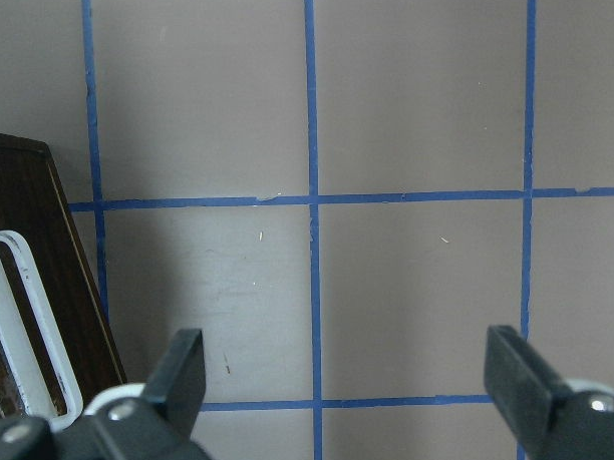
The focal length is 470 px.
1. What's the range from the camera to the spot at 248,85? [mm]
The camera is 502 millimetres from the spot at 248,85.
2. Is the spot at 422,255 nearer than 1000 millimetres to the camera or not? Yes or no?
yes
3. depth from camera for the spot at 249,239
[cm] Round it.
The spot at 249,239 sits about 52 centimetres away.
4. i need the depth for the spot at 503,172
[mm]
514 millimetres or so.
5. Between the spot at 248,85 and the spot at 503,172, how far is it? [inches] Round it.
Straight line: 12 inches.
